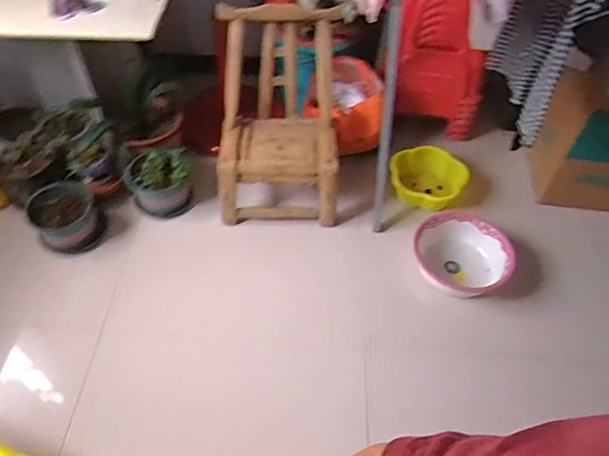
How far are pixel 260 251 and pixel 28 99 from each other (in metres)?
1.135

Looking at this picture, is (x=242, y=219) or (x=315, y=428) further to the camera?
(x=242, y=219)

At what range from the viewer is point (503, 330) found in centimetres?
155.9

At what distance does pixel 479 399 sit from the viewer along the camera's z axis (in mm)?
1533

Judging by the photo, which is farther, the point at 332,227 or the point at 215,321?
the point at 332,227

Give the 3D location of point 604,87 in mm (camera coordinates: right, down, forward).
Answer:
(680, -319, 1145)

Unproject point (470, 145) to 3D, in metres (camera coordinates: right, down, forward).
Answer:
(0.591, -0.297, 1.786)

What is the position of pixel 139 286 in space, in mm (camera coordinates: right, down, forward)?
(-590, 210, 1743)

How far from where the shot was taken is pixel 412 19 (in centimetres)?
159.1

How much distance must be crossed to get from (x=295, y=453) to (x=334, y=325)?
1.280 feet

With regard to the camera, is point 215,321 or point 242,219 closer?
point 215,321

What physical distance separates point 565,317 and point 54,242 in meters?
1.635

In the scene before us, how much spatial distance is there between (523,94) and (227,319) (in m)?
0.986

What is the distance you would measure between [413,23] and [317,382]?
118.3cm

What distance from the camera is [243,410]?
140.4 cm

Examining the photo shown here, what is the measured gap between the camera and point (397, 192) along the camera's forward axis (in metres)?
1.653

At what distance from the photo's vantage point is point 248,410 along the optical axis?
1.411 meters

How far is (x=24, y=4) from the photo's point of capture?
137.3 cm

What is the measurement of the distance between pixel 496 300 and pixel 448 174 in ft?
1.463

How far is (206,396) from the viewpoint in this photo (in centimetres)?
136.7

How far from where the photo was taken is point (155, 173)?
160.1 cm
